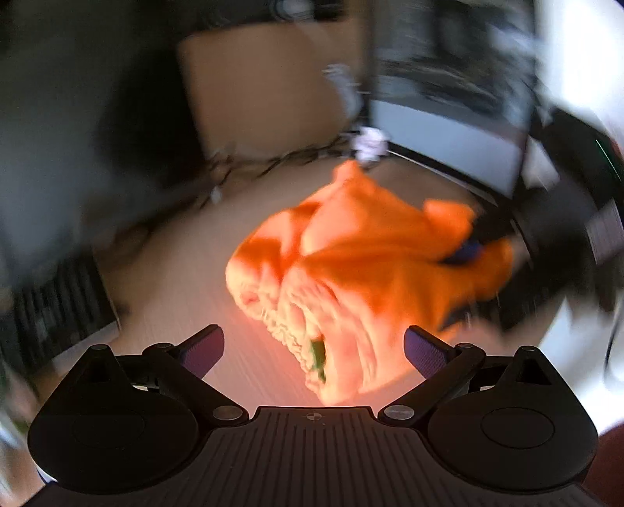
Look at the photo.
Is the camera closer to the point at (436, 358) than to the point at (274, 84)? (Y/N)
Y
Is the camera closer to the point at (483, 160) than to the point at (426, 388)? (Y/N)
N
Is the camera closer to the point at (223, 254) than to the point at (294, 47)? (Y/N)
Y
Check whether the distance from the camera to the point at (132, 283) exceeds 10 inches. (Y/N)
Y
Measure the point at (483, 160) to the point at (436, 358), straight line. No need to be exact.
17 inches
